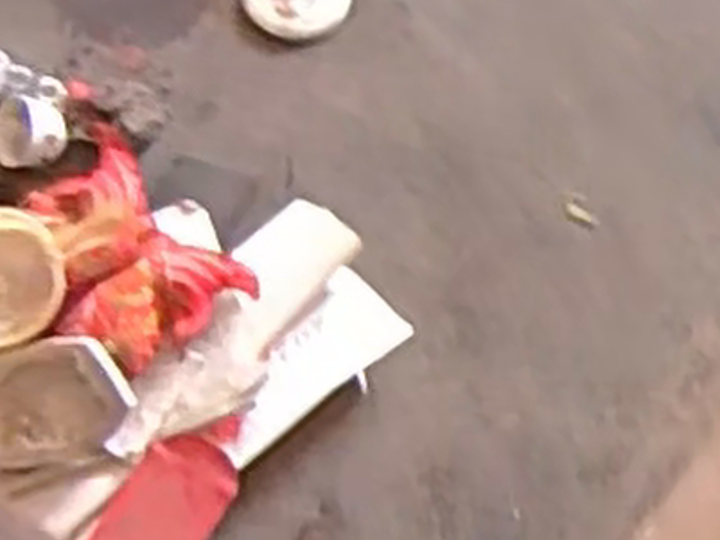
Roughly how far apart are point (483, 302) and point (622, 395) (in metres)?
0.17

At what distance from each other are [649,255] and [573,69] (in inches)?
9.87

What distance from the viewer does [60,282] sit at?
129.2cm

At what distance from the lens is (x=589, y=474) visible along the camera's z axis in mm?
1322

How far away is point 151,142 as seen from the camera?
1459mm

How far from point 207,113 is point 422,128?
227 millimetres

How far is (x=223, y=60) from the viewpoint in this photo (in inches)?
59.87

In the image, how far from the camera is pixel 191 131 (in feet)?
4.82

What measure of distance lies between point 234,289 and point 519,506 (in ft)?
1.12

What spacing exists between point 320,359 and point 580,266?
0.29m

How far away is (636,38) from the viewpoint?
1.57 meters

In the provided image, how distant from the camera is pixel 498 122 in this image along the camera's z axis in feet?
4.95

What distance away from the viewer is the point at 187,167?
1.45 metres

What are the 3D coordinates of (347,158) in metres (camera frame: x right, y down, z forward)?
(-0.010, -0.118, 1.482)

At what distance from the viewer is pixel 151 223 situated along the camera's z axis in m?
1.34

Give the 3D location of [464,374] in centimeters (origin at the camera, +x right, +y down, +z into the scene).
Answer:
(10.6, 10.5, 137.7)

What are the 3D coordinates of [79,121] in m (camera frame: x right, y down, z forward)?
(-0.279, -0.151, 1.459)

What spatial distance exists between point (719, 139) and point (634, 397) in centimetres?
34.1
